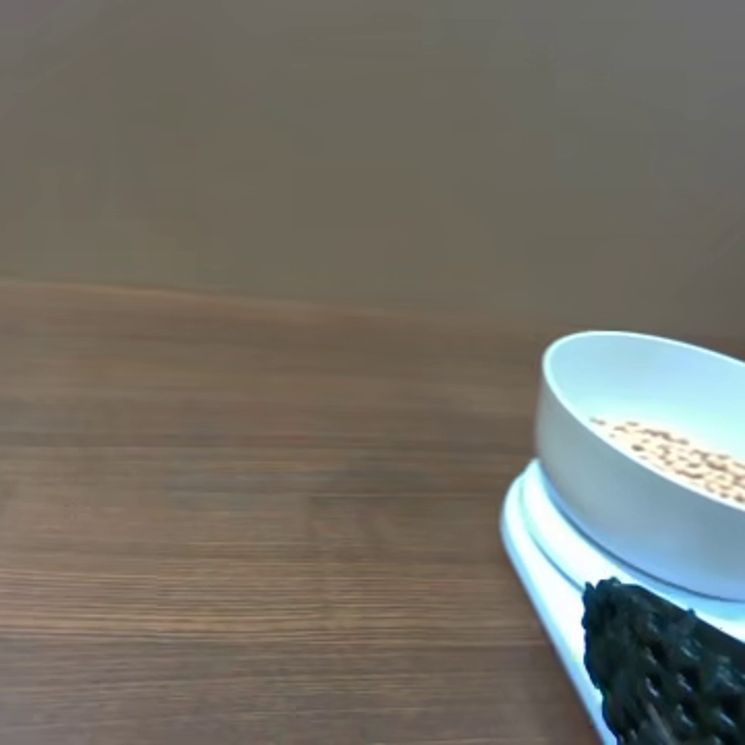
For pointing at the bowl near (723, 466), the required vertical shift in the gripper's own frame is down.
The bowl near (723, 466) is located 0.371 m from the end effector's fingertips.
